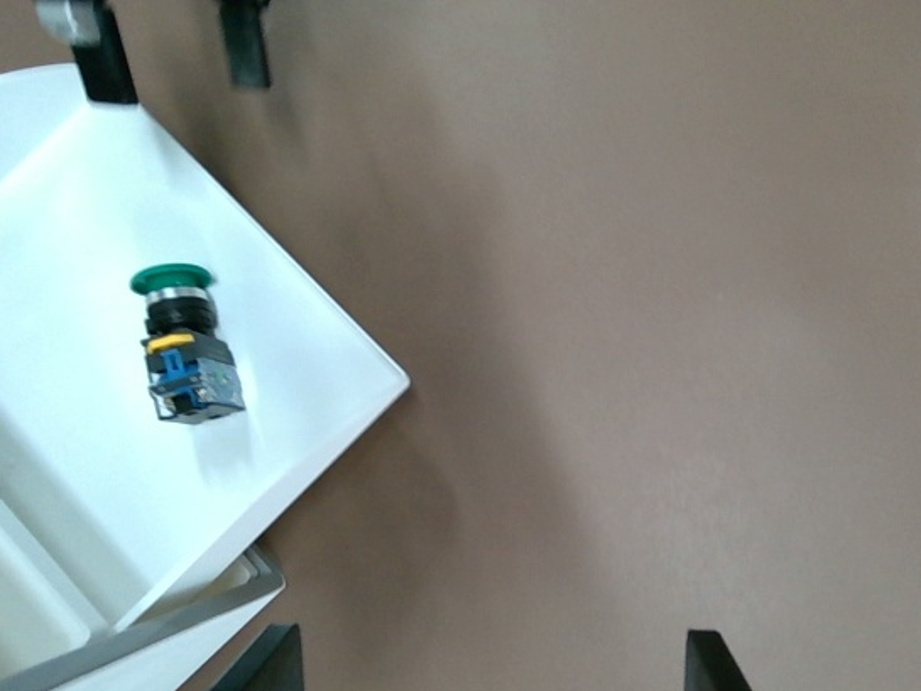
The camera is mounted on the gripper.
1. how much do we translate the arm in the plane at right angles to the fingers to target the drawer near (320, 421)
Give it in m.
0.106 left, 0.031 up
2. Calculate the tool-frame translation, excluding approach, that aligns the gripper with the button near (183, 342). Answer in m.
0.165 left, 0.074 up
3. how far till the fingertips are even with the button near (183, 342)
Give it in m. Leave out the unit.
0.167
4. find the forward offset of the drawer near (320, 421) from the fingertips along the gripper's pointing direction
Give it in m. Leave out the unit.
0.189
